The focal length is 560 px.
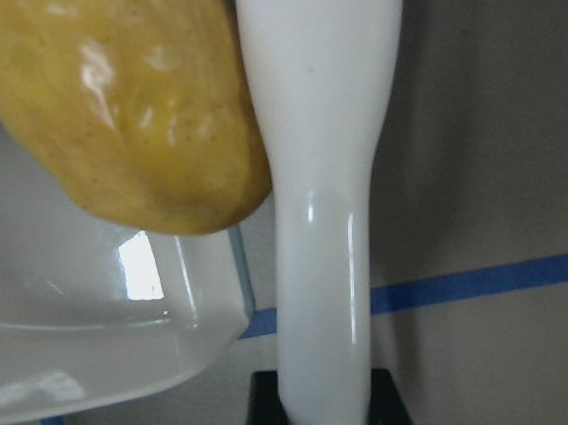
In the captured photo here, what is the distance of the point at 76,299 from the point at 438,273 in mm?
128

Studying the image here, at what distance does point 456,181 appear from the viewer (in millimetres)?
181

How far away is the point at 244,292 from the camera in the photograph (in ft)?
0.643

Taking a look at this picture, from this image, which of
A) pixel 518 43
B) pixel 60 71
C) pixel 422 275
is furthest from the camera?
pixel 422 275

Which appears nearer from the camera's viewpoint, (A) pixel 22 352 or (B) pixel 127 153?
(B) pixel 127 153

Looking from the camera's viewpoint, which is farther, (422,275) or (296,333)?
(422,275)

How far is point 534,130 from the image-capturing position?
175 mm

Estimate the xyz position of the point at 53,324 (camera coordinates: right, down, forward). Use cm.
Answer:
(-8.5, 4.1, 20.4)

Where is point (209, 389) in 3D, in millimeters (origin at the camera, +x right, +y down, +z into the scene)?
(-28, 66, 208)

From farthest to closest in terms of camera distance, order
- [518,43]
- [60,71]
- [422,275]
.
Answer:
[422,275]
[518,43]
[60,71]

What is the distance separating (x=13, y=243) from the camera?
193 mm

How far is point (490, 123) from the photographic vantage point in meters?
0.176

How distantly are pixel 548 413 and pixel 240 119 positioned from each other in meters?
0.157

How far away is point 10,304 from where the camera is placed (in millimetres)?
202

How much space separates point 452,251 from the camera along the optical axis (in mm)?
187

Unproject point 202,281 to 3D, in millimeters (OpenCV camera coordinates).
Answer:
(-28, 24, 195)

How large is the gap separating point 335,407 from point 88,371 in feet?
0.383

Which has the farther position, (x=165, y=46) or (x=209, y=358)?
(x=209, y=358)

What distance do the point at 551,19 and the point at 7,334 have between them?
0.702ft

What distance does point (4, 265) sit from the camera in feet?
0.644

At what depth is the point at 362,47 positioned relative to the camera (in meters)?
0.118

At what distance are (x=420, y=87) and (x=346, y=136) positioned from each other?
0.065 m

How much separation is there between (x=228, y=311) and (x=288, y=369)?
2.77 inches
